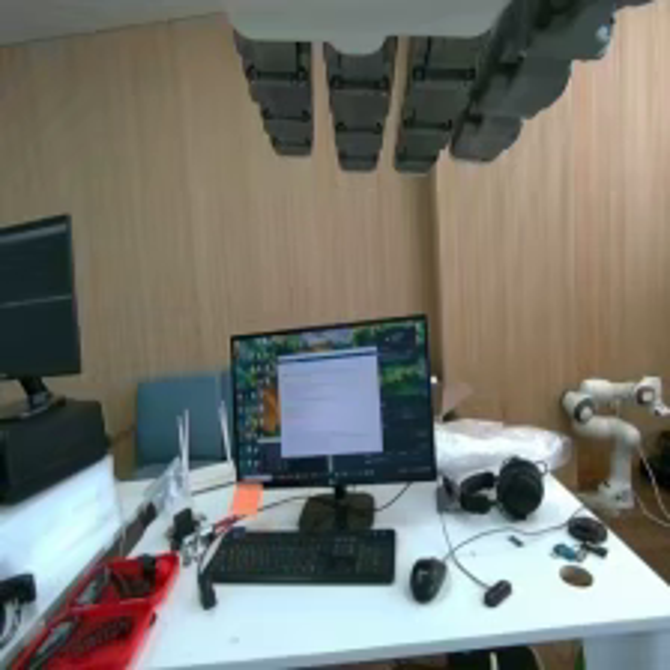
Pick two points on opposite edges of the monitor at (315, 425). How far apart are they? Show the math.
Actual span ≈ 54.0 cm
Opposite edges: (234, 431), (431, 418)
Span in pixels = sqrt((431 - 234)^2 + (431 - 418)^2) = 197 px
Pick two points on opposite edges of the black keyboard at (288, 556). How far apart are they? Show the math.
Actual span ≈ 43.5 cm
Opposite edges: (213, 556), (393, 556)
Span in pixels = 393 - 213 = 180 px
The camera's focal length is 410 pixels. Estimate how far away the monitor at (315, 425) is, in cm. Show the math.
Distance = focal length * actual span / span in pixels = 410 * 54.0 / 197 = 112.4 cm
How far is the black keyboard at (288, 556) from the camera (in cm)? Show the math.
Distance = focal length * actual span / span in pixels = 410 * 43.5 / 180 = 99.1 cm
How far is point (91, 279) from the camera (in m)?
2.904
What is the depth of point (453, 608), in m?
0.788
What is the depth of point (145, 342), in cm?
293.2
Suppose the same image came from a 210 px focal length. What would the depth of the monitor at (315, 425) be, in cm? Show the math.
Distance = focal length * actual span / span in pixels = 210 * 54.0 / 197 = 57.6 cm
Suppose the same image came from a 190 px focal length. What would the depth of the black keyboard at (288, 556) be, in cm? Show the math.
Distance = focal length * actual span / span in pixels = 190 * 43.5 / 180 = 45.9 cm
